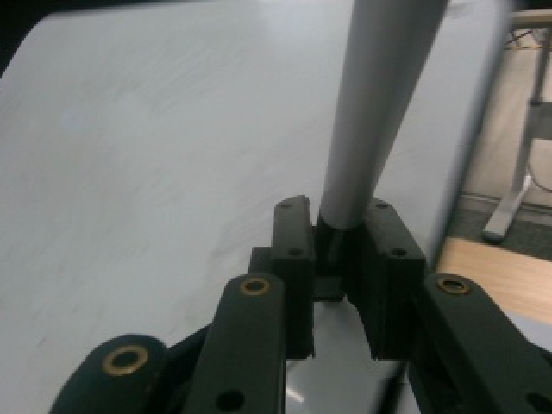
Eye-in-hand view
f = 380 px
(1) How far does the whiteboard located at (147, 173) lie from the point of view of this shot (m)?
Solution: 0.188
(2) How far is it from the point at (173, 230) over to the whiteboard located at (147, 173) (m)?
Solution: 0.040
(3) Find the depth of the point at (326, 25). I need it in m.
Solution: 0.160
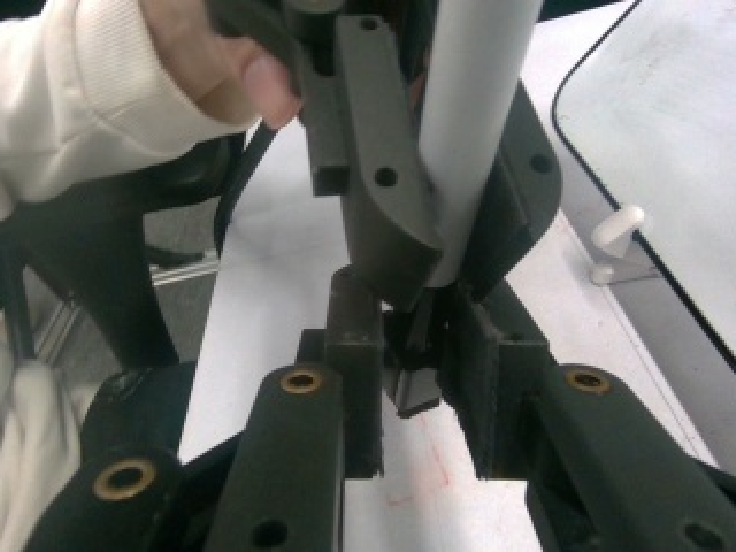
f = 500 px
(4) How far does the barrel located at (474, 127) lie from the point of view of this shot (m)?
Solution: 0.073
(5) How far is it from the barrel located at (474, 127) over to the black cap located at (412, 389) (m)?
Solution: 0.067
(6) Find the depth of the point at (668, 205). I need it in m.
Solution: 0.201
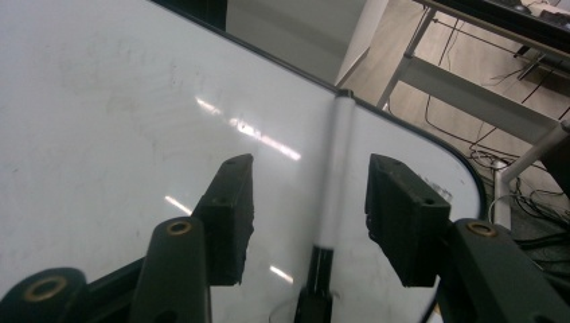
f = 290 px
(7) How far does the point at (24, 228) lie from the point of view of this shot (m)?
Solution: 0.170
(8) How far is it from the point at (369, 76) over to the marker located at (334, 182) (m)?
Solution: 2.065
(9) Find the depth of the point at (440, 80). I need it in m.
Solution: 1.456
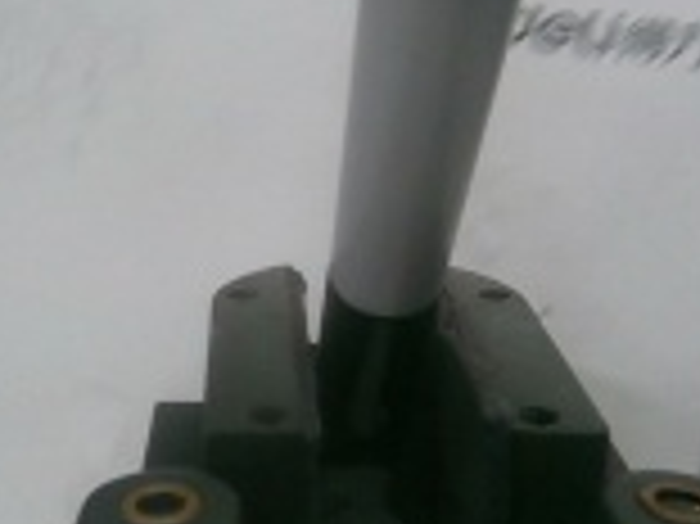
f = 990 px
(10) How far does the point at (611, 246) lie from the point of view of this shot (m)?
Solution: 0.122
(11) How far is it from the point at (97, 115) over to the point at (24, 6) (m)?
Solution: 0.036
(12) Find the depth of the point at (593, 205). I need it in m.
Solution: 0.125
